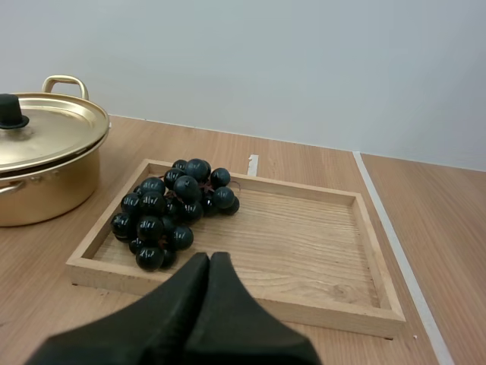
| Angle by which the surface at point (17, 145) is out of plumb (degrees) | 85° |
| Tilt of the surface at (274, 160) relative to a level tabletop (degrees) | 0° |
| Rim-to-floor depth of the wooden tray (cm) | 1.6cm |
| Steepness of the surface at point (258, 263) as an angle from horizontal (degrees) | 0° |
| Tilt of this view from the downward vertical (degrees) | 55° |
